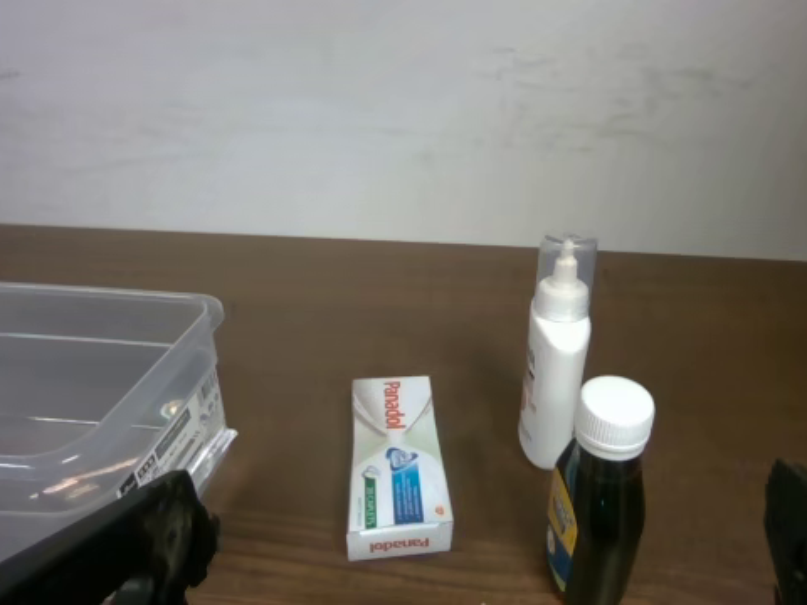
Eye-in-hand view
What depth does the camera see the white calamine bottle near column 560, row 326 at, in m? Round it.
0.29m, roughly.
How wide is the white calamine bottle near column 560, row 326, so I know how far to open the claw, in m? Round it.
0.03m
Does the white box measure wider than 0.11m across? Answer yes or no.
No
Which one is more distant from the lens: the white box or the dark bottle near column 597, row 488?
The white box is further away.
